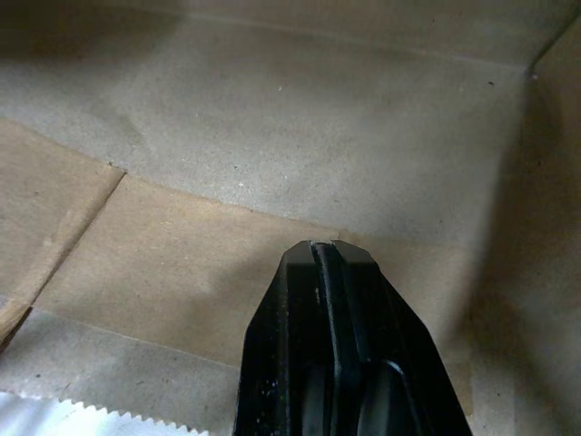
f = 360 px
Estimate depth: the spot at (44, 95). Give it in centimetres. The camera is 14.6 centimetres from the spot at (44, 95).
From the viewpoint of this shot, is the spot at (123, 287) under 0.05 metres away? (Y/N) N
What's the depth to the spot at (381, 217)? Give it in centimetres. 12.7 centimetres or so.
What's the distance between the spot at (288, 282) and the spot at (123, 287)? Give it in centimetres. roughly 6.2 centimetres
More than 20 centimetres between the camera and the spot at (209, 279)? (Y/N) N
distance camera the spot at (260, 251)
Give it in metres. I'd estimate 0.120 metres.
